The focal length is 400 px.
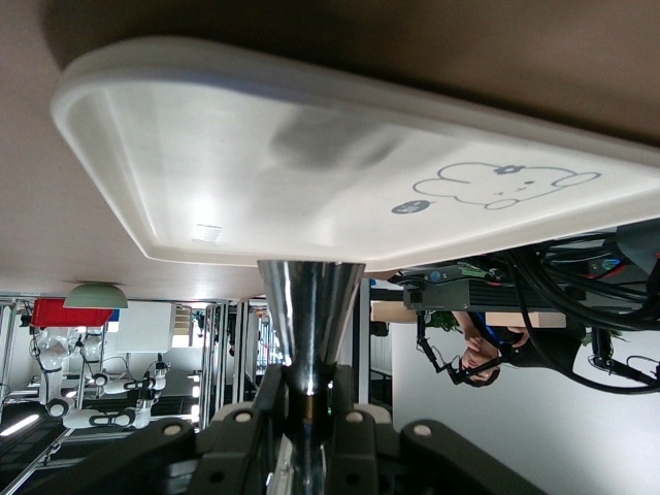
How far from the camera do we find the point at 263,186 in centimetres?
17.8

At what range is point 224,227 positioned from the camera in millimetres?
266

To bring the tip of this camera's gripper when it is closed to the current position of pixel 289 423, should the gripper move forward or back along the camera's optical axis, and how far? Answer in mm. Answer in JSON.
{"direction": "back", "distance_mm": 20}

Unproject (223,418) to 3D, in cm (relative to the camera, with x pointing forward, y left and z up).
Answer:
(11.9, 3.3, -5.0)

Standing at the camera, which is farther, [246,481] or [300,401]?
[300,401]

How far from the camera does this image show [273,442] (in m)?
0.13

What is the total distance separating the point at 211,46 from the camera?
8.0cm

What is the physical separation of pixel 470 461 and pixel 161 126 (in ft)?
0.41

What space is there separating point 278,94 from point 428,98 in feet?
0.12

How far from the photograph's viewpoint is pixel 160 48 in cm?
7.7

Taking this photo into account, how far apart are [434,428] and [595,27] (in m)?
0.10

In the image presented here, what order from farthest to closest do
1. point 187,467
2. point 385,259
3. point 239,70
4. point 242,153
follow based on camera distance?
point 385,259 > point 242,153 > point 187,467 > point 239,70

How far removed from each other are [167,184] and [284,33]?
0.11m

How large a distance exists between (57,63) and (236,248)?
258 mm

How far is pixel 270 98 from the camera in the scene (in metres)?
0.08

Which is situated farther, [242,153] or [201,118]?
[242,153]

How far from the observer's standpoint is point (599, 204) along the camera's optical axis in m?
0.19

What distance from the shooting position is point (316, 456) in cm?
14.0

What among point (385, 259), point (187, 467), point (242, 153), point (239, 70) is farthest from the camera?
point (385, 259)

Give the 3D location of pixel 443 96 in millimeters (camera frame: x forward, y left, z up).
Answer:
(107, -30, 42)

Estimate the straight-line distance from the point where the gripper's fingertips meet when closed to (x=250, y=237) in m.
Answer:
0.17

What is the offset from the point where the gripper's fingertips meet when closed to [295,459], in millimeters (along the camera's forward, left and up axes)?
(-24, 3, -11)

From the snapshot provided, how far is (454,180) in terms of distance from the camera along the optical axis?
0.549 feet

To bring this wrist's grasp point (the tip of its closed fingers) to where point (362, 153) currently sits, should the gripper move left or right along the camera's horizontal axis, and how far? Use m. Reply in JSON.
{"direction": "right", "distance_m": 0.021}

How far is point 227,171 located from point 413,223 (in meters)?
0.13

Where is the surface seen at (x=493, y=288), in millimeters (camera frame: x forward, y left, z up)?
(497, -200, -45)

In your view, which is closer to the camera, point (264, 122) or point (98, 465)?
point (98, 465)
